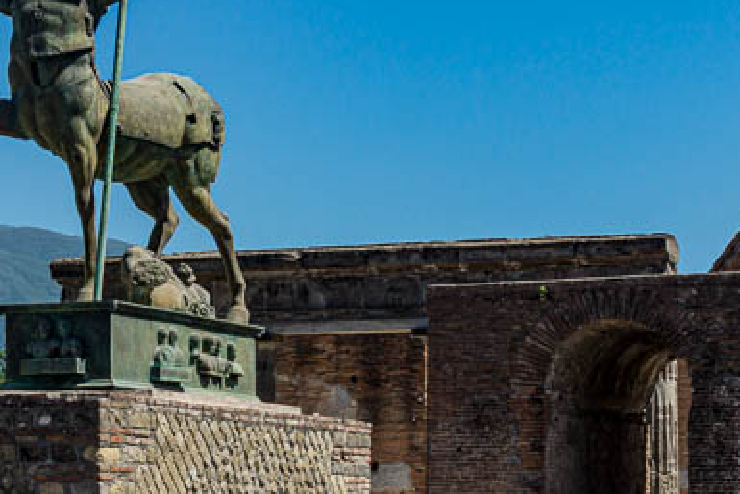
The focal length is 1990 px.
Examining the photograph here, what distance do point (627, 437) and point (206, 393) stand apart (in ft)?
29.4

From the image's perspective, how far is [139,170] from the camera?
36.3 ft

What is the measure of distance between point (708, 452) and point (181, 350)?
7.28 meters

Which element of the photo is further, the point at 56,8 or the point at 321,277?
the point at 321,277

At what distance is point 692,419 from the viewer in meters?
16.5

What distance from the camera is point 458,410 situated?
1712 cm

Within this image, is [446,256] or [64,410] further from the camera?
[446,256]

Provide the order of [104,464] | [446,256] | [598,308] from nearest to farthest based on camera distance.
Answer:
[104,464]
[598,308]
[446,256]

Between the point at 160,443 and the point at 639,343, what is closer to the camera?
the point at 160,443

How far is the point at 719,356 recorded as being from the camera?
16.4 meters

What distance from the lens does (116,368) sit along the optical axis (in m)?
9.68

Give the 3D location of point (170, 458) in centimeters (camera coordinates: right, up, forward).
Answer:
(-100, -105, 986)

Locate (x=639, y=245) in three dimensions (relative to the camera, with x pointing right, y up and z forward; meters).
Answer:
(3.64, 0.02, 27.25)

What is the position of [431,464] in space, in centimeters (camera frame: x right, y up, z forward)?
(53, -187, 1715)

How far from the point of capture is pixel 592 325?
1687 centimetres

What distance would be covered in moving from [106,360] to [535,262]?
19240 millimetres

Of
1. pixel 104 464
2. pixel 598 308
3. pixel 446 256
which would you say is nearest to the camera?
pixel 104 464

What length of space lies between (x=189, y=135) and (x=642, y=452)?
8.82 m

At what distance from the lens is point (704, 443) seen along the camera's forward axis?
16415 millimetres

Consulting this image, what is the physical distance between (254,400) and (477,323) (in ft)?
21.0

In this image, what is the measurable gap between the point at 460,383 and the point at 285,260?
1308 cm

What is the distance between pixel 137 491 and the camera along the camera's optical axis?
9.52m

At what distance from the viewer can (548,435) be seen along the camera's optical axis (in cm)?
1690
